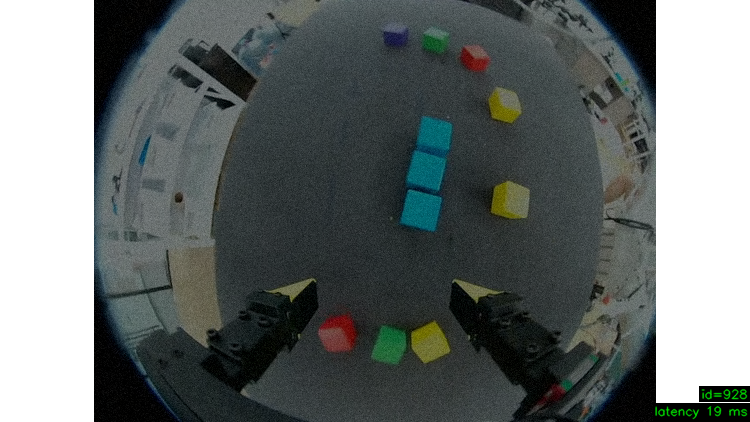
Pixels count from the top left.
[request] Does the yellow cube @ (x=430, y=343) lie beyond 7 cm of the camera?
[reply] yep
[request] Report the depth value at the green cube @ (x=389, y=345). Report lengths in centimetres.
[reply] Maybe 15.1 cm.
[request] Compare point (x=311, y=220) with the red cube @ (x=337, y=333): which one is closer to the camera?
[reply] The red cube @ (x=337, y=333) is nearer.
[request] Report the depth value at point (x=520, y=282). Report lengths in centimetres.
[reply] Roughly 16.5 cm from the viewpoint.
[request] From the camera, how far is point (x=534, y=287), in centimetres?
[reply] Roughly 16.2 cm from the viewpoint.
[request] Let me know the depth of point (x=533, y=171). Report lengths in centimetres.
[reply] Estimated at 17.0 cm.
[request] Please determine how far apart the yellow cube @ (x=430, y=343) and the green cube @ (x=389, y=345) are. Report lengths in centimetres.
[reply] Straight line: 4.1 cm.
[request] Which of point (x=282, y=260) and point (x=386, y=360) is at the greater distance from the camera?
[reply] That's point (x=282, y=260).
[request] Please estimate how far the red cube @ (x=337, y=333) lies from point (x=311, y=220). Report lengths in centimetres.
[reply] Around 12.6 cm.
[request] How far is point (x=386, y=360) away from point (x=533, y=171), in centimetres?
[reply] 27.8 cm
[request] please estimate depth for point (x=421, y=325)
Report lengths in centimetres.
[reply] The camera is 17.7 cm from point (x=421, y=325).
